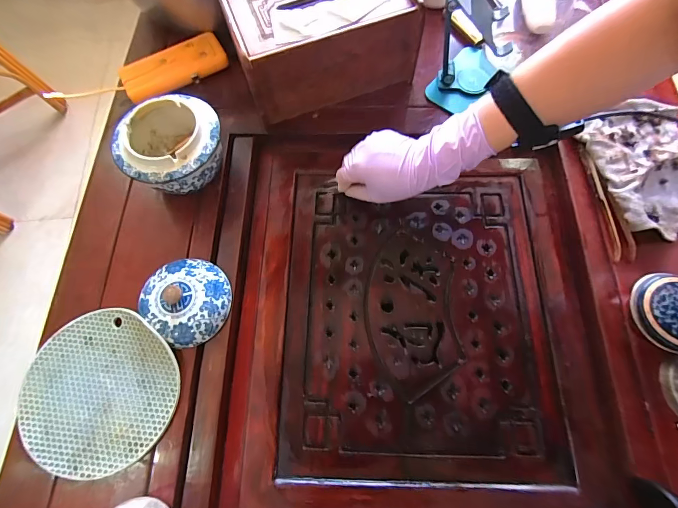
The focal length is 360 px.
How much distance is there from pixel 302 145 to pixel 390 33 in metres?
0.17

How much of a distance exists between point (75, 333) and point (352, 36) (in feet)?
1.49

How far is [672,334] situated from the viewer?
0.34 m

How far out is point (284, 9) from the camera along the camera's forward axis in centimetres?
41.8

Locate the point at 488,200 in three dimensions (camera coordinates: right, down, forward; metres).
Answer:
(0.199, -0.072, 0.482)

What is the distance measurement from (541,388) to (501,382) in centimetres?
4.3

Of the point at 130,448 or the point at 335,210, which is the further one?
the point at 335,210

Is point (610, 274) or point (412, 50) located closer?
point (610, 274)

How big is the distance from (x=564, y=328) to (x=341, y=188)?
0.31m

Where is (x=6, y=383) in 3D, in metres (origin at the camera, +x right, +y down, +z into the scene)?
(-1.054, 0.411, 1.138)

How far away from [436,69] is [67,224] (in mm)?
1312

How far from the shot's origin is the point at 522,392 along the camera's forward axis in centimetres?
39.8

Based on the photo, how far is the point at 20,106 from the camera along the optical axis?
4.198ft

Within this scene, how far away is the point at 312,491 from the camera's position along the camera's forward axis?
1.198 feet

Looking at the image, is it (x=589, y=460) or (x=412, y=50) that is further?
(x=412, y=50)

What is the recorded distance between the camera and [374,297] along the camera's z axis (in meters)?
0.44

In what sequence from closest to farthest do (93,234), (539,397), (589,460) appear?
(589,460) < (539,397) < (93,234)

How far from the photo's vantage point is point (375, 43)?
0.43 m

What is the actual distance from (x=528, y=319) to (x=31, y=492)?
57.0 cm

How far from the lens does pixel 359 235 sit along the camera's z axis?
1.546 ft

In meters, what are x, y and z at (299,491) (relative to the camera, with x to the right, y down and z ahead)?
(-0.040, 0.241, 0.365)

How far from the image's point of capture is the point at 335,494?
1.192 ft

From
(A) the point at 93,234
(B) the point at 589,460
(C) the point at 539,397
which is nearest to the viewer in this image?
(B) the point at 589,460
